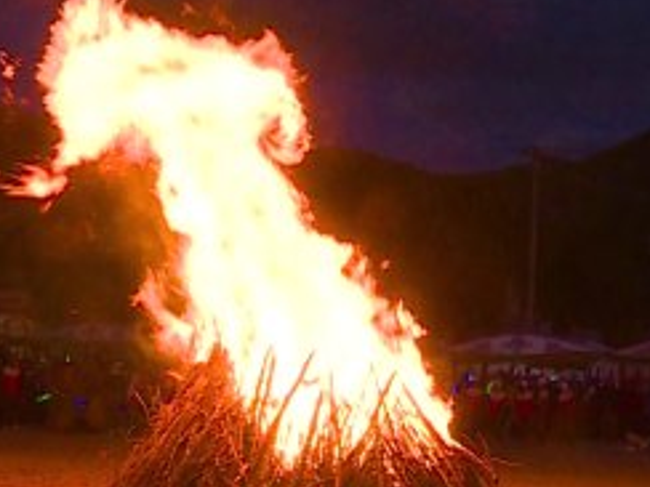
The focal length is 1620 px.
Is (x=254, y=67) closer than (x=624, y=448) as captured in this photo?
Yes

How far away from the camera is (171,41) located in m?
16.4

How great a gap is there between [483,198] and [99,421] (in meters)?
48.2

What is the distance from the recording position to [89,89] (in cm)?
1631

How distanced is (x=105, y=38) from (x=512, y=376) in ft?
77.3

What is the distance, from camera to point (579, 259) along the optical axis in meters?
73.8

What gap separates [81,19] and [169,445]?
14.3 feet

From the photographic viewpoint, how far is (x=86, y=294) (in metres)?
59.6

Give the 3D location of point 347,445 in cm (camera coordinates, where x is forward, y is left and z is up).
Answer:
(1549, -21, -191)

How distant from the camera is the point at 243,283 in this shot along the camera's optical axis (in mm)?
16334

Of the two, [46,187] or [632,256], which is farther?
[632,256]

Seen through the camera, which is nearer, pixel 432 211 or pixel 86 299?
pixel 86 299

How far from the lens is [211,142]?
1628 centimetres

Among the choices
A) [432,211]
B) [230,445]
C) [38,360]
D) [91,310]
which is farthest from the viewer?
[432,211]

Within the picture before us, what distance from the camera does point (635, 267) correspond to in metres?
74.7

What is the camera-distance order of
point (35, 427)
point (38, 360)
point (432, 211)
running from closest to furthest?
point (35, 427) → point (38, 360) → point (432, 211)

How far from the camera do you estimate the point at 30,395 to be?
32932mm

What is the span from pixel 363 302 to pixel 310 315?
636 mm

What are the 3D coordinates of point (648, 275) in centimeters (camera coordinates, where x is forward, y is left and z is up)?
(7395, -1466, -143)

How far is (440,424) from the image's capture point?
16.5 m

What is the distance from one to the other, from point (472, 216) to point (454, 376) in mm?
29204

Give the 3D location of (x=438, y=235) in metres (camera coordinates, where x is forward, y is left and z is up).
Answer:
(70.96, -4.94, 0.36)

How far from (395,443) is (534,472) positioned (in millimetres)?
10661
